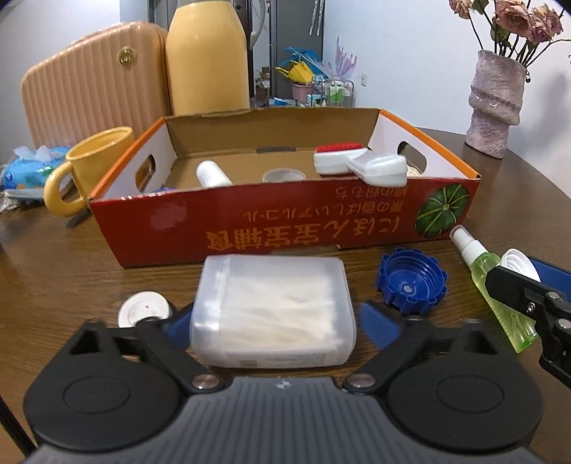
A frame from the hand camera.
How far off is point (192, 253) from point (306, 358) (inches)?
~4.8 inches
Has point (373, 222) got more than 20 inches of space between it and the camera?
no
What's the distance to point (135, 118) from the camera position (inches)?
~14.0 inches
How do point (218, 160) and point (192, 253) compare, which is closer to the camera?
point (192, 253)
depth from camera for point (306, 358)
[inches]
~4.9 inches
